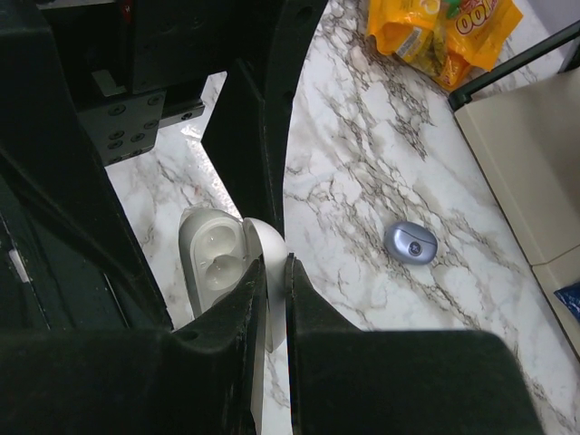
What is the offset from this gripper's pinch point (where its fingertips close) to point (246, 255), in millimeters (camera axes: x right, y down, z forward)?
(-13, -5, 1)

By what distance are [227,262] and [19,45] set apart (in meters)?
0.096

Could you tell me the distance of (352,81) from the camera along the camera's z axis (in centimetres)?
47.7

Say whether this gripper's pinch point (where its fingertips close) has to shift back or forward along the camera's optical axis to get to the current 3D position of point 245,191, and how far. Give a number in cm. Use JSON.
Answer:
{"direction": "forward", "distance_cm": 2.8}

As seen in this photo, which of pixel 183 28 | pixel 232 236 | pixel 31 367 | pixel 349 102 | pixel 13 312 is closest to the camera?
pixel 31 367

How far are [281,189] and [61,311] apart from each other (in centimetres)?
30.8

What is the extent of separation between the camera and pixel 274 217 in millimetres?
169

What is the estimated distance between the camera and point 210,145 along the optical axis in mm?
182

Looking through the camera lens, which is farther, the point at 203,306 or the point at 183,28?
the point at 203,306

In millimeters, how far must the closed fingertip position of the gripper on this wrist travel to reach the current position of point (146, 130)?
83

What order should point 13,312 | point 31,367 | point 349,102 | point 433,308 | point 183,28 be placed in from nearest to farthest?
1. point 31,367
2. point 183,28
3. point 13,312
4. point 433,308
5. point 349,102

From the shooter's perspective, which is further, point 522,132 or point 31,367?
point 522,132

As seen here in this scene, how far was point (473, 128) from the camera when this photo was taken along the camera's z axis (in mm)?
471

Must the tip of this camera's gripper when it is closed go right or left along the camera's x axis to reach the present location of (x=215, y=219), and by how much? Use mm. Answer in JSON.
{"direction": "left", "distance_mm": 24}

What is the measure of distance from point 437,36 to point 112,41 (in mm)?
447

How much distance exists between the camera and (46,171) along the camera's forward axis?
9.4 cm

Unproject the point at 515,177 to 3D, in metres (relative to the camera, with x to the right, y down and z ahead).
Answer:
(0.293, -0.056, 0.464)

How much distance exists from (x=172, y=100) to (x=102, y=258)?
0.272 ft

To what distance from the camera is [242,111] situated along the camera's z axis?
0.148 meters

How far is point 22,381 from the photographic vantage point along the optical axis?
3.1 cm

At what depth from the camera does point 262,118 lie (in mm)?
141

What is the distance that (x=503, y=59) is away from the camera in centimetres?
54.1

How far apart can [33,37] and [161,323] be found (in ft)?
0.344

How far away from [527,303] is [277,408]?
1.660ft

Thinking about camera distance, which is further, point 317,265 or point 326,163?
point 326,163

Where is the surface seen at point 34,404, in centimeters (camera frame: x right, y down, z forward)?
(-2.2, 1.6, 3.0)

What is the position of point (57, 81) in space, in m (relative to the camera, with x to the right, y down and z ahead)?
(-0.054, -0.032, 0.081)
